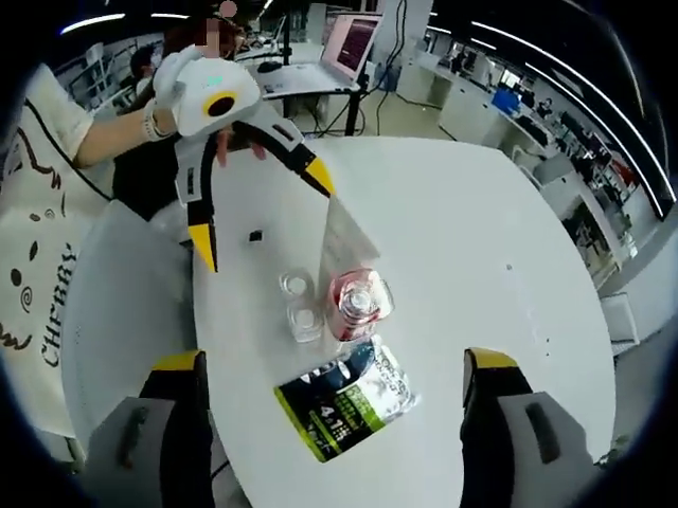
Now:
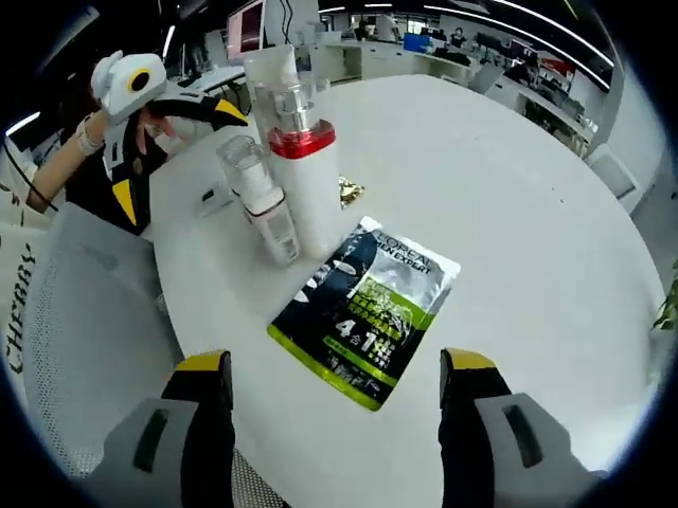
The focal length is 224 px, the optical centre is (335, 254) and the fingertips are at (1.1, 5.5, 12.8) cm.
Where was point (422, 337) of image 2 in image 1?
[371, 434]
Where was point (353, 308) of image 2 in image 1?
[336, 401]
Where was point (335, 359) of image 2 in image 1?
[311, 425]
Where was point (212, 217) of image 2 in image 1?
[254, 263]
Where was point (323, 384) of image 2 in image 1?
[298, 437]
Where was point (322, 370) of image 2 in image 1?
[301, 429]
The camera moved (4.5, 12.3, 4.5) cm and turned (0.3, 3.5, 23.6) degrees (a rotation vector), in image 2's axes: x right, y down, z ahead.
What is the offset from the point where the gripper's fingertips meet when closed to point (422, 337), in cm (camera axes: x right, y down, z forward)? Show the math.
Match in image 1: (371, 434)
Lens distortion: too large to triangulate
Depth by eye ≈ 17.1 cm
Right of the camera ≈ 7.3 cm
Down from the camera ≈ 7.0 cm
Offset = (right, down, depth) − fingertips = (7.3, 7.0, 17.1) − (1.1, 5.5, 12.8) = (6.2, 1.5, 4.3) cm
Between the fingers? no
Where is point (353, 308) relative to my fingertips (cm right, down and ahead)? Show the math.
Match in image 1: (336, 401)
Lens distortion: too large to triangulate
Depth by eye ≈ 19.0 cm
Right of the camera = (x − centre x) × depth ÷ focal length = (353 − 335) × 19.0 ÷ 224 = 1.5 cm
Down from the camera = (y − centre y) × depth ÷ focal length = (308 − 254) × 19.0 ÷ 224 = 4.6 cm
Offset = (right, down, depth) − fingertips = (1.5, 4.6, 19.0) − (1.1, 5.5, 12.8) = (0.4, -0.9, 6.2) cm
Between the fingers? no
